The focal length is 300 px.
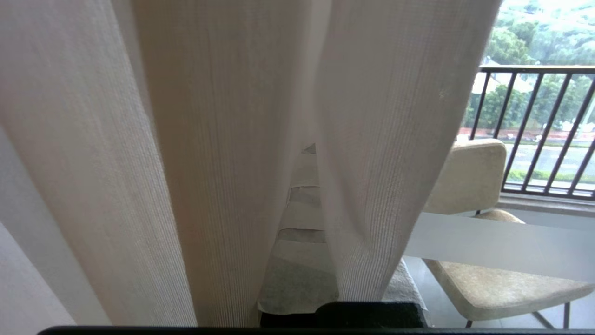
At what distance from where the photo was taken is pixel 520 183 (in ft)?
5.716

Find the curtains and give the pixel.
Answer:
(222, 140)
